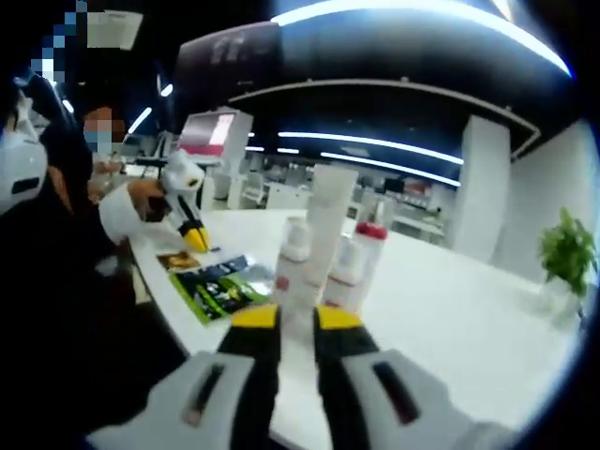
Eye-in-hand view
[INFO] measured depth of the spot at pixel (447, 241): 7.5 feet
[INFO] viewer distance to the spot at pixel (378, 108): 10.2 feet
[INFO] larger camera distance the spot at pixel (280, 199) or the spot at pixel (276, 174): the spot at pixel (276, 174)
